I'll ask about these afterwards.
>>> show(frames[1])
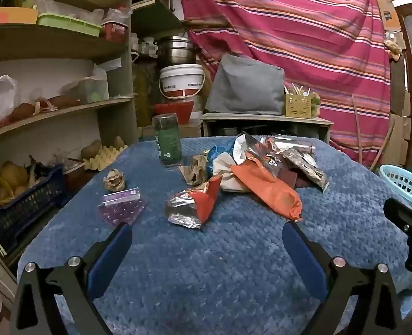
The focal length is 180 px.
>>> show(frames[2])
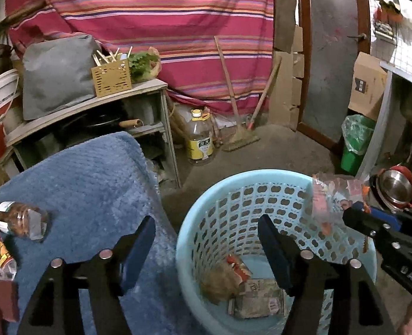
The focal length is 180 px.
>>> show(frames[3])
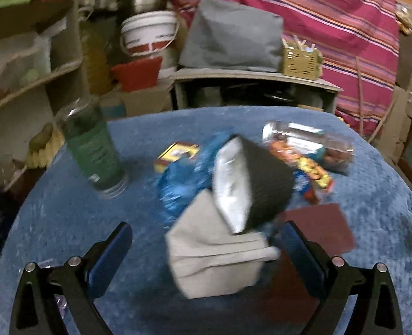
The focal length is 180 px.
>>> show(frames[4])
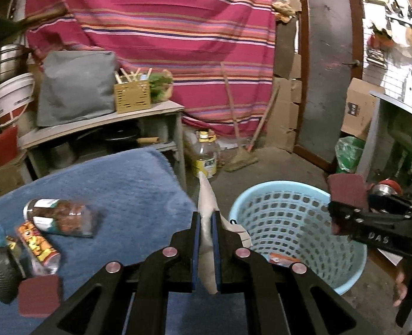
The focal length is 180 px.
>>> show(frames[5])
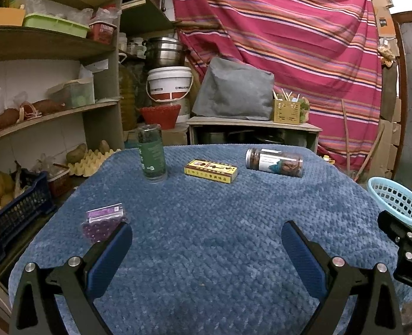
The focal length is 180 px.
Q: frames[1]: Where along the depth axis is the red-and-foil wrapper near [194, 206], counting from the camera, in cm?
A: 21.4 centimetres, roughly.
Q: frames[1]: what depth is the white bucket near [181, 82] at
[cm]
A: Depth: 104.0 centimetres.
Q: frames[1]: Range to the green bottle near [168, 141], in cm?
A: Depth: 39.4 centimetres.
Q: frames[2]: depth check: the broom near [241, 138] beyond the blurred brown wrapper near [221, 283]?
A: yep
